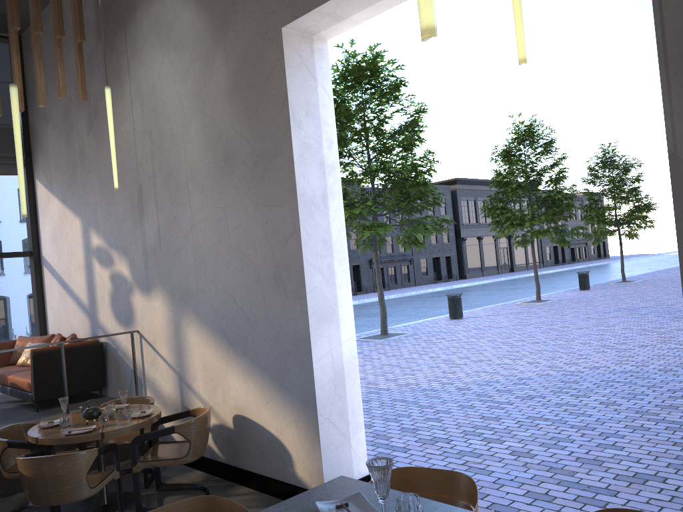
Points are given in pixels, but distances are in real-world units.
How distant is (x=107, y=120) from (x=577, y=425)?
21.0 feet

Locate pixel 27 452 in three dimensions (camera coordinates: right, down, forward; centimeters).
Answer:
(-288, 180, 542)

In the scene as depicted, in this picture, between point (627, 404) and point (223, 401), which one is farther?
point (627, 404)

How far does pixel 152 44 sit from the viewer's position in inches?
242

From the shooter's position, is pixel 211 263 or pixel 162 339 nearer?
pixel 211 263

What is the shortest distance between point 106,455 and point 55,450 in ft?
1.77

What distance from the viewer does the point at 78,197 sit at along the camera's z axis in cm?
783

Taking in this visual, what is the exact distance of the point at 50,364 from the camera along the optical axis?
695 cm

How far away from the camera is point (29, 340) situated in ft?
27.7

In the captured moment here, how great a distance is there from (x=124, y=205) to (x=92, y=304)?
165 cm

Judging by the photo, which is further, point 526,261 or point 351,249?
point 526,261

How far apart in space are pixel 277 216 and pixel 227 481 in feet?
8.50

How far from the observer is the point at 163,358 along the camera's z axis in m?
6.38

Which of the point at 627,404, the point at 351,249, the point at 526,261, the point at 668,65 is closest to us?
the point at 668,65

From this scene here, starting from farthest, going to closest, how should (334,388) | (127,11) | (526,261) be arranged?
(526,261) → (127,11) → (334,388)

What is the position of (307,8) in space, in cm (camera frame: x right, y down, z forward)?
(-26, -186, 443)

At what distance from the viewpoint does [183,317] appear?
19.8ft

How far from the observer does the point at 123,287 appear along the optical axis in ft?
23.0

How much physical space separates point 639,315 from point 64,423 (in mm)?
14137

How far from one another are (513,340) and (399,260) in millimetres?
28310

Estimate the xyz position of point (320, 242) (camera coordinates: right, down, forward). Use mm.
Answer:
(-169, -110, 4769)

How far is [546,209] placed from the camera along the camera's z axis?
21.0m

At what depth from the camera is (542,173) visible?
20692mm
